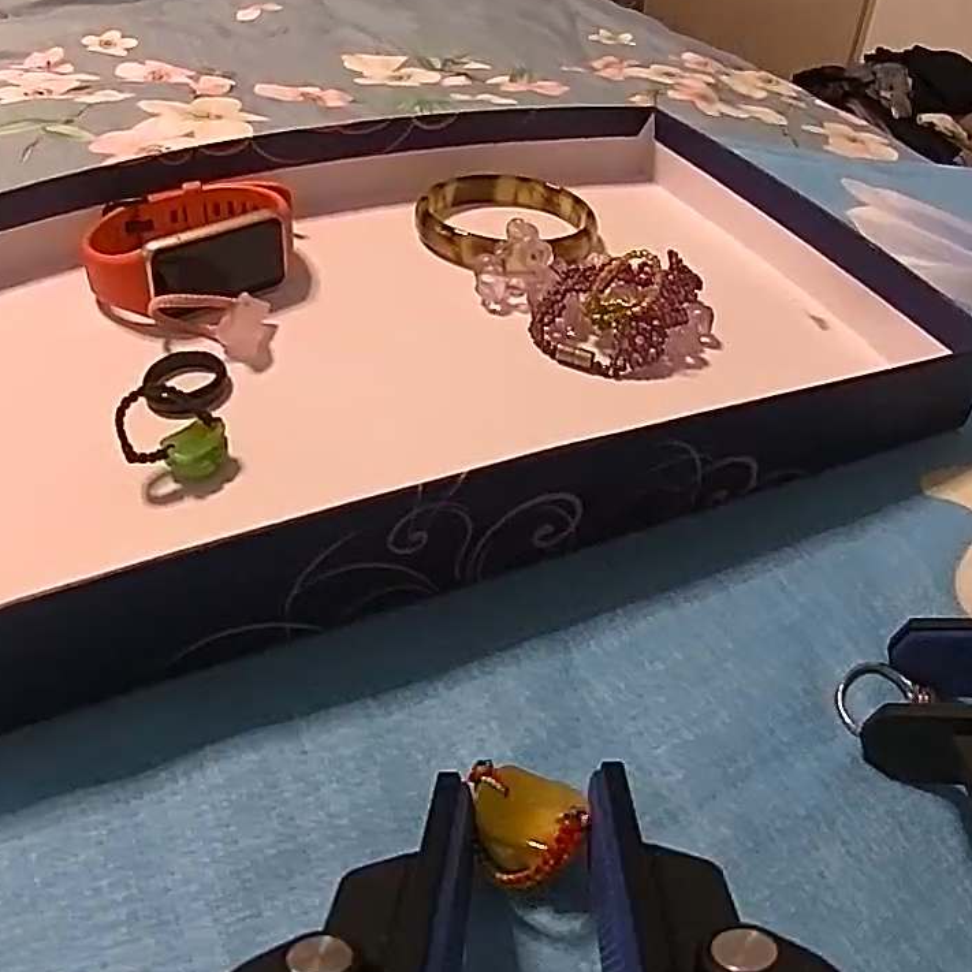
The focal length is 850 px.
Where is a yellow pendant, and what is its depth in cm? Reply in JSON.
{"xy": [533, 822], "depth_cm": 12.3}
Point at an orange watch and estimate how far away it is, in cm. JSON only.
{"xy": [200, 248], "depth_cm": 20.6}
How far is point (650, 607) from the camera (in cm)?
17.0
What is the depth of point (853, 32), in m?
1.62
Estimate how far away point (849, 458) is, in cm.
20.8
